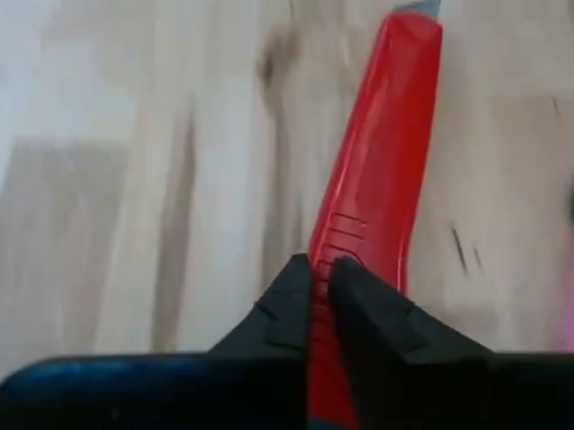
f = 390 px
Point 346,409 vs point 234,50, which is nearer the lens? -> Point 346,409.
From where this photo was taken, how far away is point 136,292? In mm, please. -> 115mm.
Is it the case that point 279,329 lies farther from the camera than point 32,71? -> No.
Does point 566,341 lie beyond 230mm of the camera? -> No.
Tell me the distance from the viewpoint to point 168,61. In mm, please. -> 138mm.
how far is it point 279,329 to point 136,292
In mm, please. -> 65mm.
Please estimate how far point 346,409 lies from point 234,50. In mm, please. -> 121mm.
